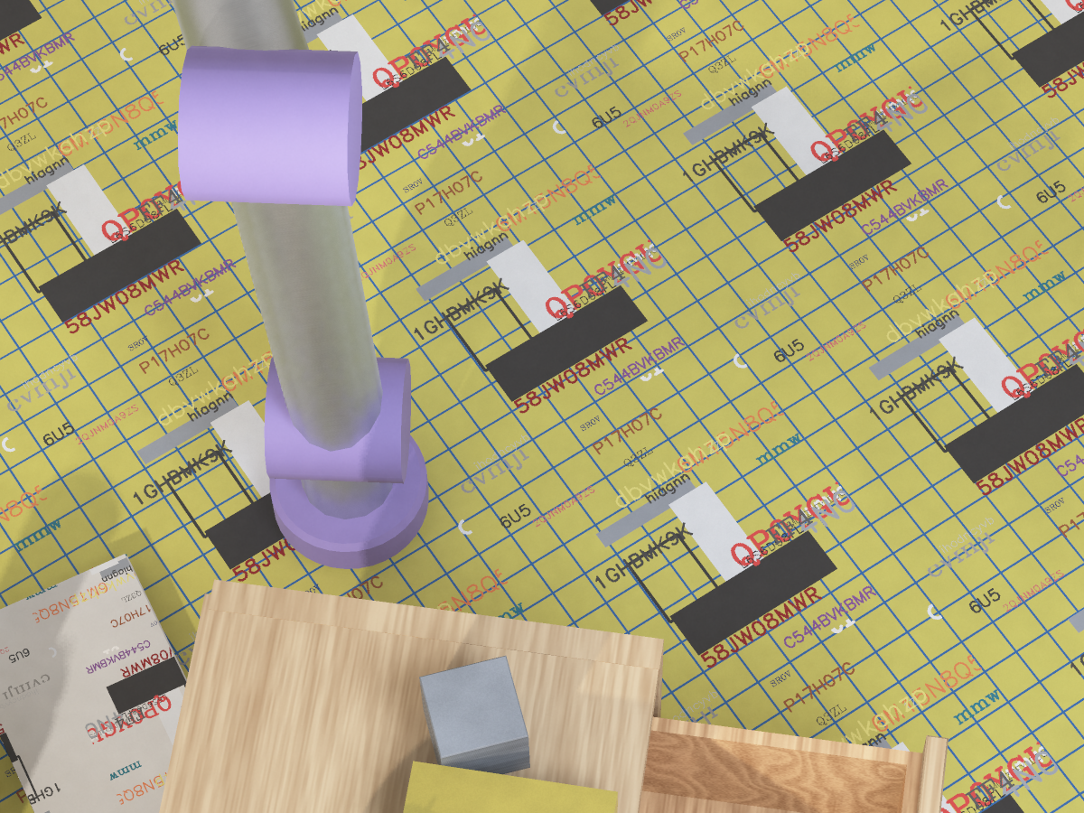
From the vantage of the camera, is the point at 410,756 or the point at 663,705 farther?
the point at 663,705

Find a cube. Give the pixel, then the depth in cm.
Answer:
[476, 717], 185.0 cm

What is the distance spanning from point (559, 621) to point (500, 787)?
1.379ft

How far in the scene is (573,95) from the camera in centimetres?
243.2

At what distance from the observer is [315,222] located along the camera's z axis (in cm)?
182.7

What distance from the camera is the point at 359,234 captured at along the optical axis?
7.828ft

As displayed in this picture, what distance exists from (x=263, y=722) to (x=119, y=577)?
37.9 centimetres

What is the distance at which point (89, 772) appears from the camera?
2196 millimetres

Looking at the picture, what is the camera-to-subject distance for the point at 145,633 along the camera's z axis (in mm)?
2237

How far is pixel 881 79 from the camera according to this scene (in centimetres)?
243.4

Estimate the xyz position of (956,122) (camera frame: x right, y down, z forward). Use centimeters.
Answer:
(28.5, -19.6, 241.8)

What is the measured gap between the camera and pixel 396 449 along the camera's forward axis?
2.154 metres

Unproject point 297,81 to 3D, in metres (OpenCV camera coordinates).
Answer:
(-0.121, -0.161, 1.736)

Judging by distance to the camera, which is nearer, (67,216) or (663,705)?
(663,705)

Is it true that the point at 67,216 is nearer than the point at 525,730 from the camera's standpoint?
No

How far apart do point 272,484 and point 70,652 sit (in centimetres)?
16.8

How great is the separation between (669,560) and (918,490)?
170 mm

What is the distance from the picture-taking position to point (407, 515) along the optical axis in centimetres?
225.4
